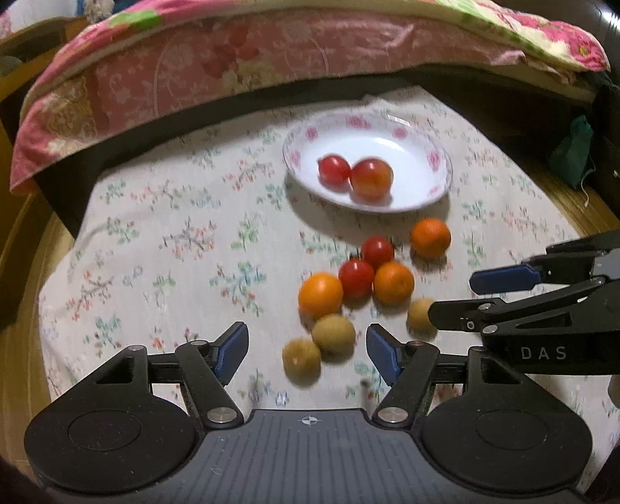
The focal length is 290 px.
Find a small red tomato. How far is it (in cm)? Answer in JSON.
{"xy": [333, 170], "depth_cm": 27.4}
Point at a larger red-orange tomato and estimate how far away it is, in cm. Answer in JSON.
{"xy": [372, 179], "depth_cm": 25.2}
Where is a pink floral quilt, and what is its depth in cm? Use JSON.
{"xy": [233, 66], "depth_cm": 30.9}
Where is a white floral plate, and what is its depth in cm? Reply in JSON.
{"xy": [434, 155], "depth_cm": 29.5}
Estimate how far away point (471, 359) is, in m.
0.08
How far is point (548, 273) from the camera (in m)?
0.14
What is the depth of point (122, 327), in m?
0.20
